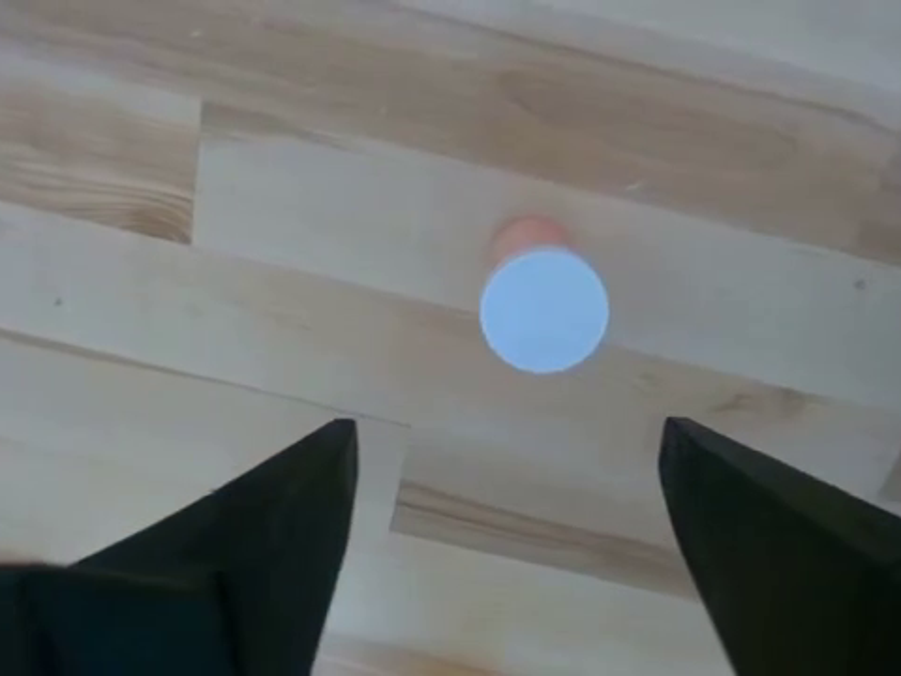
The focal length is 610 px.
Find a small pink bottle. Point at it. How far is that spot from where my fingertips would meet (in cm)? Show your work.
Where the fingertips would meet: at (513, 445), depth ≈ 10.9 cm
Small pink bottle: at (545, 305), depth ≈ 12.9 cm
Ahead = object depth - fingertip depth = 12.9 - 10.9 = 2.0 cm
Right of the fingertips ≈ 0.9 cm
Down from the fingertips ≈ -2.6 cm
Distance = √(ahead² + right² + down²) = √(2.0² + 0.9² + (-2.6)²) = 3.4 cm
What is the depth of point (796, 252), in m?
0.179
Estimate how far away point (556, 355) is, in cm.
13.1
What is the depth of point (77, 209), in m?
0.195
